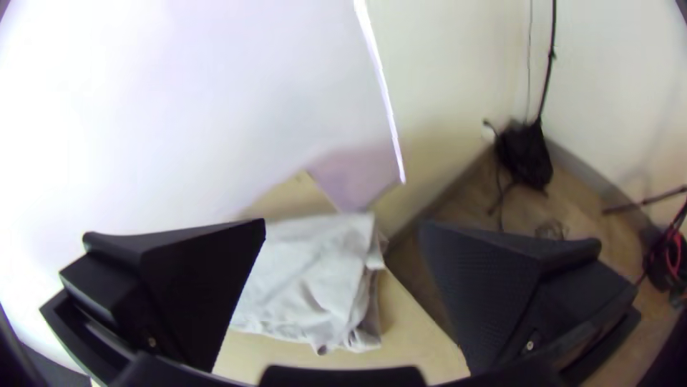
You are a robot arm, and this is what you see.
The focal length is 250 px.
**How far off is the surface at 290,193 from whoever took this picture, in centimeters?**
Its depth is about 47.5 centimeters.

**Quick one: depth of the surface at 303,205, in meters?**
Somewhere near 0.447 meters.

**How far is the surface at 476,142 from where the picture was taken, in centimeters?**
Maybe 109.5 centimeters.

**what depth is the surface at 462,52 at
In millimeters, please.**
It's 675 millimeters away.

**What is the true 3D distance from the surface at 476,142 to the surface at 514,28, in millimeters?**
The distance is about 608 millimeters.

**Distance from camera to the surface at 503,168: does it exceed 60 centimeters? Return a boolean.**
True

